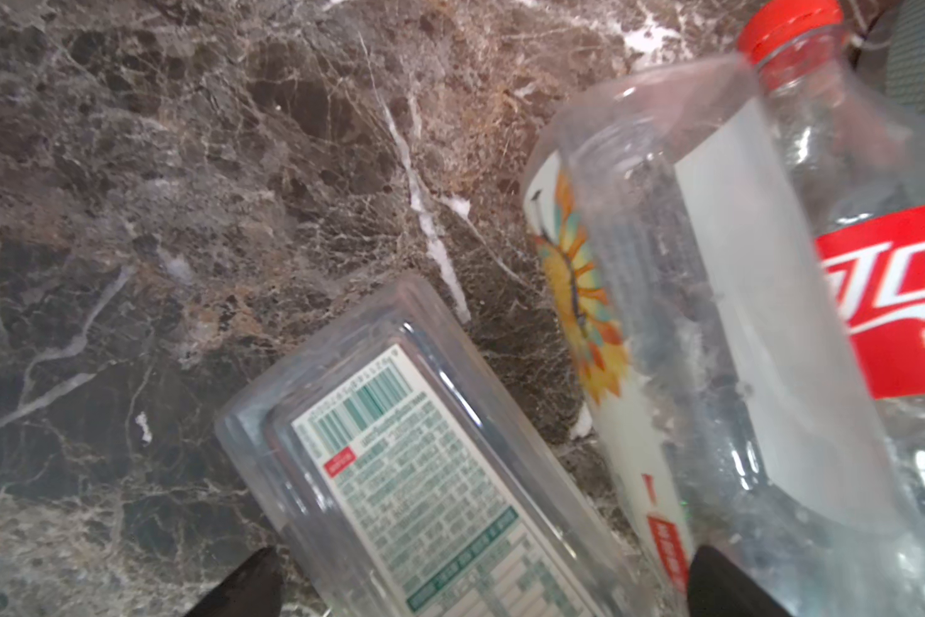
A vertical partition drawn in the image halfway between the sunflower-labelled bottle near (595, 329) and the red-labelled cola bottle near (908, 291) splits the picture in two. Which part holds the red-labelled cola bottle near (908, 291): right or left?
right
If a spotlight sweeping sideways lit the sunflower-labelled bottle near (595, 329) first and then the red-labelled cola bottle near (908, 291), which way was it moving, right or left?
right
